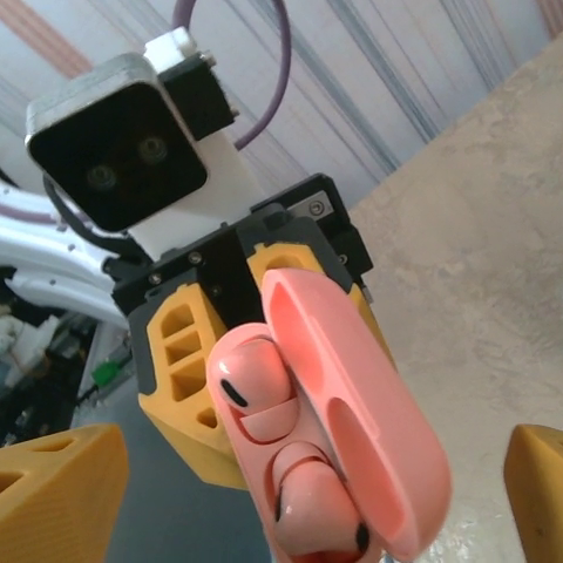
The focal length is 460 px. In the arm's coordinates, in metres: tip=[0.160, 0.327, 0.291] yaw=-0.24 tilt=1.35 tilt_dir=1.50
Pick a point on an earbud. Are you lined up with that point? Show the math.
Earbud: pixel (318, 519)
Where the gripper would land if it went straight down: (314, 445)
Error right in the image ≈ -0.001 m
Error up in the image ≈ -0.014 m
Image right, in the arm's axes = (cos(yaw), sin(yaw)) = (cos(-0.24), sin(-0.24)) = (0.971, -0.238)
Image up, in the arm's axes = (-sin(yaw), cos(yaw)) = (0.238, 0.971)
Move = error right × image right + error up × image up = -0.001 × (0.971, -0.238) + (-0.014) × (0.238, 0.971) = (-0.004, -0.013) m
New position = tip + move = (0.160, 0.327) + (-0.004, -0.013) = (0.156, 0.314) m
Distance to move = √((-0.004)² + (-0.013)²) = 0.014 m
Lined up (within 0.02 m)? 0.014 < 0.02, so yes
